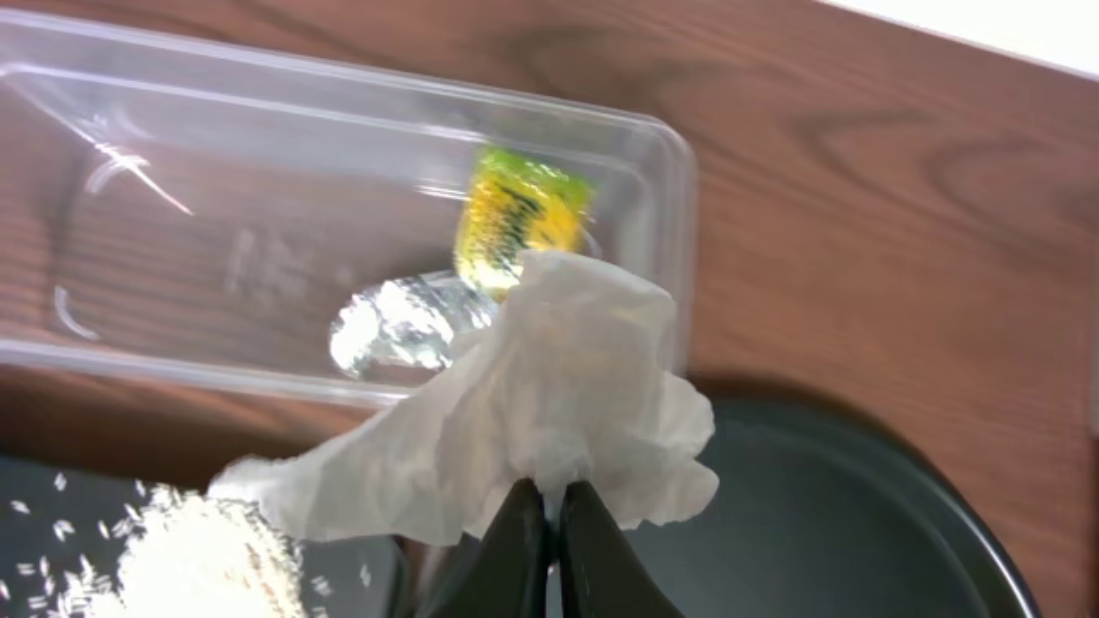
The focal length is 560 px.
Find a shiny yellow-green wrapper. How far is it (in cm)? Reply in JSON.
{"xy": [521, 217], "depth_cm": 28.2}
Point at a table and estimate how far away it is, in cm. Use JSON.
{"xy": [861, 155], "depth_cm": 36.2}
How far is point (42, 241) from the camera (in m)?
0.289
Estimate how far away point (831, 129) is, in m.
0.363
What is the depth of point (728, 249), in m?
0.339
